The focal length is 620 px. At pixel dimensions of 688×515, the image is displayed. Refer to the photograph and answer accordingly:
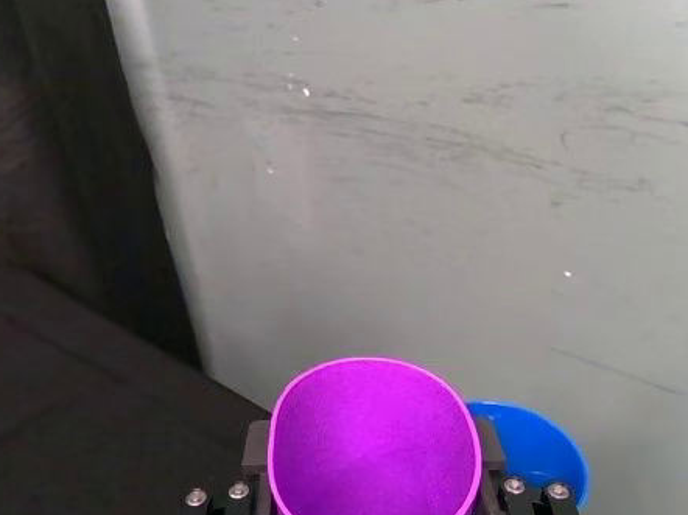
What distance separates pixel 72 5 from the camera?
0.75 m

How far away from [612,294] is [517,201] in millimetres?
117

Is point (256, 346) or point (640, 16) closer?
point (640, 16)

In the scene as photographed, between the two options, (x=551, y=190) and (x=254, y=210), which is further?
(x=254, y=210)

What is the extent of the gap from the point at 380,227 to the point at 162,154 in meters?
0.42

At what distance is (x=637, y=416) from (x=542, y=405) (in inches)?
3.90

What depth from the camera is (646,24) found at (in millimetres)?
439

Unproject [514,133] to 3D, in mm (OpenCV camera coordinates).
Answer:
(150, -110, 544)

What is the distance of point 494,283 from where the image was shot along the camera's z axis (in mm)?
630

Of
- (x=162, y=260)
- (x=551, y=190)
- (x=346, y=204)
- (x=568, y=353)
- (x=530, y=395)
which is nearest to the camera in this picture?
(x=551, y=190)

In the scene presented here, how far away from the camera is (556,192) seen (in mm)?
541

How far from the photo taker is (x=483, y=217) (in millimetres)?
604

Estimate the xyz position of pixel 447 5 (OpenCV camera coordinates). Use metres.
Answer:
(0.091, -0.222, 0.535)

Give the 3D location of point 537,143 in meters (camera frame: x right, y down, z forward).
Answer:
(0.168, -0.099, 0.534)

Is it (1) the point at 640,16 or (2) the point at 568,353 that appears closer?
(1) the point at 640,16

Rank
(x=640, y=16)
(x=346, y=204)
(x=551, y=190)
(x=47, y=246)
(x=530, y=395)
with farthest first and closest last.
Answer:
1. (x=47, y=246)
2. (x=346, y=204)
3. (x=530, y=395)
4. (x=551, y=190)
5. (x=640, y=16)

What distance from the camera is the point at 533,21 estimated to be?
49.1 centimetres

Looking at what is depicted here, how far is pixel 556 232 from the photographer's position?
55.7 centimetres

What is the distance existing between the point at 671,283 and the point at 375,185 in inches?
12.20

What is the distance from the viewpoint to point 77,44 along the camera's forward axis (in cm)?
77.0

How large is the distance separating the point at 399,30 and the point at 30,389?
18.81 inches

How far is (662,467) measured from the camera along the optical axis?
58.9 centimetres

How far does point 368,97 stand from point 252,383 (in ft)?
2.05
